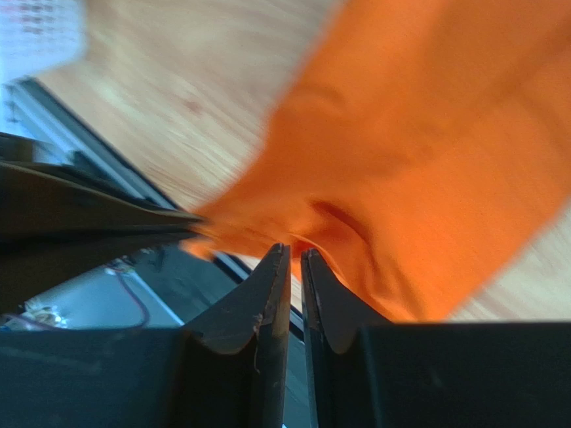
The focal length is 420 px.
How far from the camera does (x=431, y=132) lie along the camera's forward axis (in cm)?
25.1

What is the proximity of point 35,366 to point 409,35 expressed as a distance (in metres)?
0.257

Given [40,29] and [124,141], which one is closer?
[40,29]

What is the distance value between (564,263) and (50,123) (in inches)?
24.76

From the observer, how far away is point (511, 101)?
0.713ft

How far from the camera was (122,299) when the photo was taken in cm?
62.0

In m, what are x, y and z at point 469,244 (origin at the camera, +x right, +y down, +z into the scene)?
(0.114, 0.019, 0.260)

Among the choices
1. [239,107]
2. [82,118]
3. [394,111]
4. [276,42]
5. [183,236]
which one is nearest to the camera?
[183,236]

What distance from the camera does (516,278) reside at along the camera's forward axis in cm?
25.0

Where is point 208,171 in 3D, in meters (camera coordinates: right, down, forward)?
(-0.073, -0.041, 0.408)

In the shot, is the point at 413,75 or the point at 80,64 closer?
the point at 413,75

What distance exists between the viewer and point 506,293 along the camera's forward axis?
0.844 feet

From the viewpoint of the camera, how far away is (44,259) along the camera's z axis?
5.71 inches

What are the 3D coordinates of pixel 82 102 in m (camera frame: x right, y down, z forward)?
(-0.250, -0.138, 0.523)

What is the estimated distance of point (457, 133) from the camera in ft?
0.796

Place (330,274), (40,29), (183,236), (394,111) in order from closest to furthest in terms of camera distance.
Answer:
(330,274)
(183,236)
(394,111)
(40,29)

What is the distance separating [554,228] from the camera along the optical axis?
0.749 ft

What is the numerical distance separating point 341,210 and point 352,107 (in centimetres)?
7.3

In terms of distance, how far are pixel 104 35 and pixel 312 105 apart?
283mm

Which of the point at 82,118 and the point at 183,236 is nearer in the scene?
the point at 183,236

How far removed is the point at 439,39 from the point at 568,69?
2.62 inches

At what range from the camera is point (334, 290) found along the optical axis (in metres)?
0.101

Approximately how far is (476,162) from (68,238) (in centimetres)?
21.1
